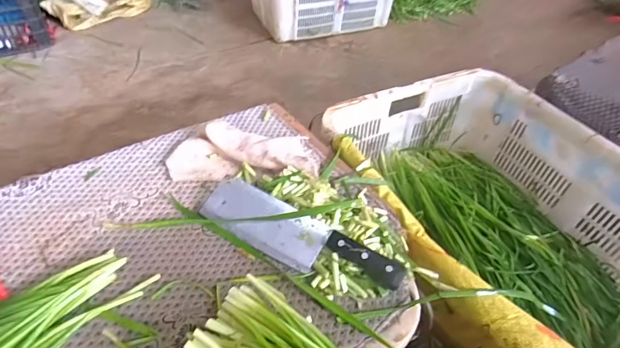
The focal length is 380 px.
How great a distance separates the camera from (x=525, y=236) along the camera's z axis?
0.727m

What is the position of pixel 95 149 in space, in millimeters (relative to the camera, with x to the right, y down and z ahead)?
(-681, -79, 1198)

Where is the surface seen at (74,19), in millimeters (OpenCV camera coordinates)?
(-1185, -777, 1898)

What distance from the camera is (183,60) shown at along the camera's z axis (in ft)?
5.450

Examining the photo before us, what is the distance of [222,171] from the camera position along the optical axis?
1.908 ft

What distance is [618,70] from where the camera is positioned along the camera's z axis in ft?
3.394

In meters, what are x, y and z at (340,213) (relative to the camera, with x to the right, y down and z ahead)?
(0.041, 0.054, 0.509)

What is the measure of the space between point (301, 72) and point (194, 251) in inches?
48.90

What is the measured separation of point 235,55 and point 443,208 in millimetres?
1268

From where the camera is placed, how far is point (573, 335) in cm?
63.6

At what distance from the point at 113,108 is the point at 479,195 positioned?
1.222 metres

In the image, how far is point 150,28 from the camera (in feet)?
6.313

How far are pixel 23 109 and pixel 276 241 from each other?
1.340 meters

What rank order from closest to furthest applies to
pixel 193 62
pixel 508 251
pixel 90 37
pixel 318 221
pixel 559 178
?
pixel 318 221 < pixel 508 251 < pixel 559 178 < pixel 193 62 < pixel 90 37

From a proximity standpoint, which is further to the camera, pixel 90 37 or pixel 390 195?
pixel 90 37

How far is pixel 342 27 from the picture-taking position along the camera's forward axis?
1.909m

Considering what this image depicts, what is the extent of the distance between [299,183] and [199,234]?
0.152 meters

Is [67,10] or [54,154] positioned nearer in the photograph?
[54,154]

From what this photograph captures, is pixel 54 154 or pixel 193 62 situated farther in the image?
pixel 193 62

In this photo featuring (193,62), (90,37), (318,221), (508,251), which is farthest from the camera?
(90,37)

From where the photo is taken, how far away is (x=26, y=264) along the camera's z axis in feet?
1.492

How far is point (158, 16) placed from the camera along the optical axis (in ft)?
6.649

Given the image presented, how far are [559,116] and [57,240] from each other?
920mm
